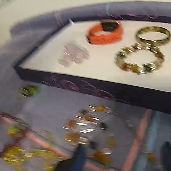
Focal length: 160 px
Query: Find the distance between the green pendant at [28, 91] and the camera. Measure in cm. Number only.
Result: 23.6
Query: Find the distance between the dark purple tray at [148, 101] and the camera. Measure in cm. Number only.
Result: 14.4
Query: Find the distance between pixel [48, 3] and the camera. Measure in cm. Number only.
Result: 47.6
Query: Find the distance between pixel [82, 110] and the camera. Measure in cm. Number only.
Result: 18.1
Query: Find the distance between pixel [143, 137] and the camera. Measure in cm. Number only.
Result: 13.3
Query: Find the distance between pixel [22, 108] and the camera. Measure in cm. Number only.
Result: 22.4
